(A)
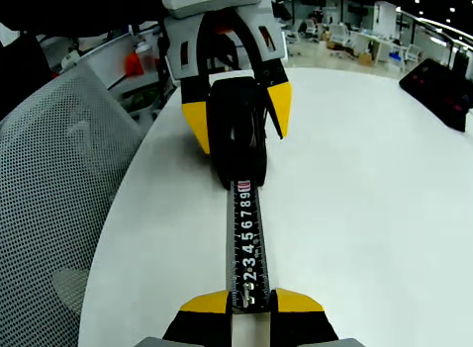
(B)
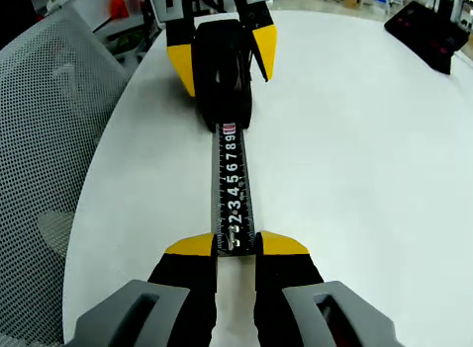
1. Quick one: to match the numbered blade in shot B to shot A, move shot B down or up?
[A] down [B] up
[A] down
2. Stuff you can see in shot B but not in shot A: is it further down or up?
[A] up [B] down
[B] down
